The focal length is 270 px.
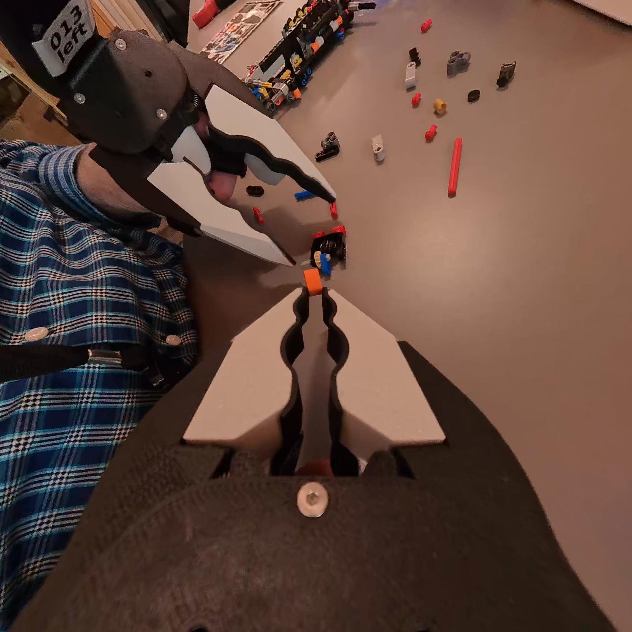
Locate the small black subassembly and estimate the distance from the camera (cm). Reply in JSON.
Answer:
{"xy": [329, 249], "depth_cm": 18.9}

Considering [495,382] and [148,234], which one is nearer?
[495,382]

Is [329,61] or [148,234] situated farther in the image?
[329,61]

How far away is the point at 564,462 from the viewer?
0.108 meters

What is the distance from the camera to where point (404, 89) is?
237 millimetres

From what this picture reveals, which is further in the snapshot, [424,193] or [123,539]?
[424,193]

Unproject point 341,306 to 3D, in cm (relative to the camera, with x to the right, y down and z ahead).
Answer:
(1.1, -0.4, 11.5)

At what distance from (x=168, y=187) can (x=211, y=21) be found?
2.471 ft

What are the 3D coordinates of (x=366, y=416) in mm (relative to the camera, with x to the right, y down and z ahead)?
(13, 26, 69)

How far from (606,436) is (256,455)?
0.450ft

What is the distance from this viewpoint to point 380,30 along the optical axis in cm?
28.9

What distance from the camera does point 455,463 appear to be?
59 millimetres

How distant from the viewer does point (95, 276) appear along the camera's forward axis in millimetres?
171

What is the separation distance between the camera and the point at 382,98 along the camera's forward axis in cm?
24.4

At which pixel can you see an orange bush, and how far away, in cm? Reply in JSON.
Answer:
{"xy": [312, 281], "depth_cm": 14.7}

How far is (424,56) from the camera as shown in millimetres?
241

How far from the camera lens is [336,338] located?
102 mm

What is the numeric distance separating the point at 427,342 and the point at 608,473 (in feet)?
0.269

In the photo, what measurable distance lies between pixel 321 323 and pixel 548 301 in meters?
0.123
